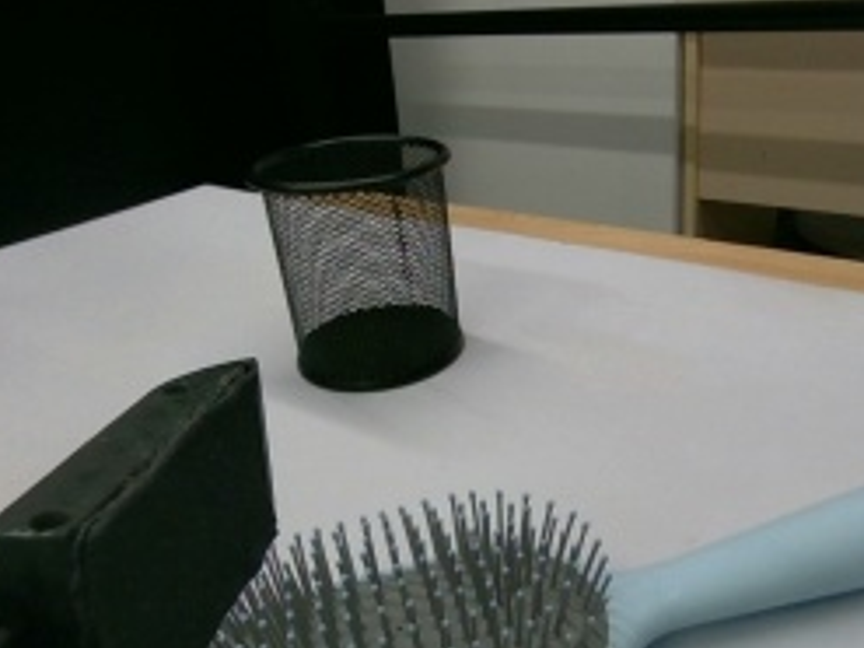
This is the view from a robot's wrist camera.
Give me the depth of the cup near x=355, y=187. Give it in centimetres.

30.2 centimetres.

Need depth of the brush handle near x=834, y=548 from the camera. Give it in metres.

0.210 metres.

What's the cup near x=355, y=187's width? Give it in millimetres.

74 millimetres.

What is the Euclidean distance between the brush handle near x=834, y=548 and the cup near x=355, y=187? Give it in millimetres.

215 millimetres.

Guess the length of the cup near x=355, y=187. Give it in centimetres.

12.6 centimetres.

